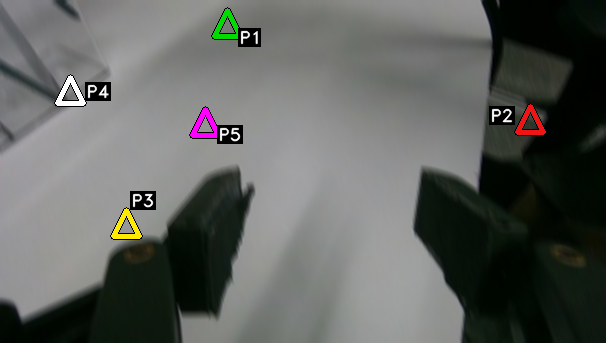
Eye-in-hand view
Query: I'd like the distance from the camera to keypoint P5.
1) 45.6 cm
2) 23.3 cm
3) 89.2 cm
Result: 2
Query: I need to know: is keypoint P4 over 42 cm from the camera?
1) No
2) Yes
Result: 1
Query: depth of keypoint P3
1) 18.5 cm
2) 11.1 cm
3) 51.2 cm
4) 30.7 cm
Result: 1
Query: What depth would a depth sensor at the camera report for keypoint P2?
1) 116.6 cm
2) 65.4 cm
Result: 1
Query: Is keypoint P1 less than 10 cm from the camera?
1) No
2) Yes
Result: 1
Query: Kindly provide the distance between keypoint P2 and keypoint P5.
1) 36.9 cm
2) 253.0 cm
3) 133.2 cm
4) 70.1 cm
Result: 3
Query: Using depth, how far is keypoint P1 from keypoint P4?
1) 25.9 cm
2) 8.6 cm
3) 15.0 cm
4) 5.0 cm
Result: 3
